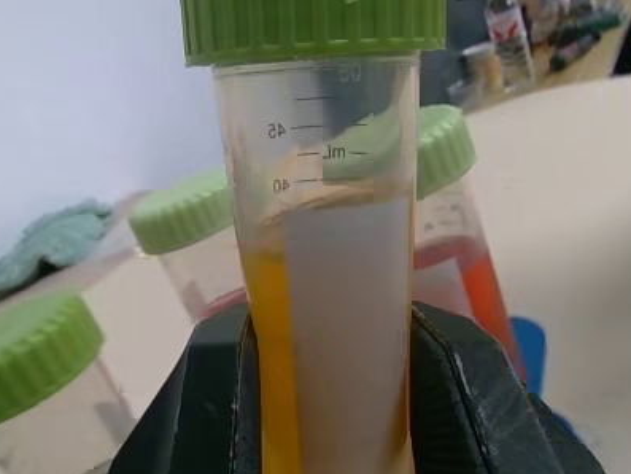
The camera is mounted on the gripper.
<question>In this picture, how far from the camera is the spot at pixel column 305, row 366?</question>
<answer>Depth: 3.3 in.</answer>
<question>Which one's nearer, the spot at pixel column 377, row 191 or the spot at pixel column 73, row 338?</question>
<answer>That would be the spot at pixel column 377, row 191.</answer>
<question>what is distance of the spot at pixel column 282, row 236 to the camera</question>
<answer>It's roughly 3.2 in from the lens.</answer>
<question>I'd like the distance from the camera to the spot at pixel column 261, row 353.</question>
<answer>It's about 3.5 in away.</answer>
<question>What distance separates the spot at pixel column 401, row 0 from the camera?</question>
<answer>Roughly 2.9 in from the viewpoint.</answer>
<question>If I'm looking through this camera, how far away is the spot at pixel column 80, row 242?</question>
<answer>I'd say 26.1 in.</answer>
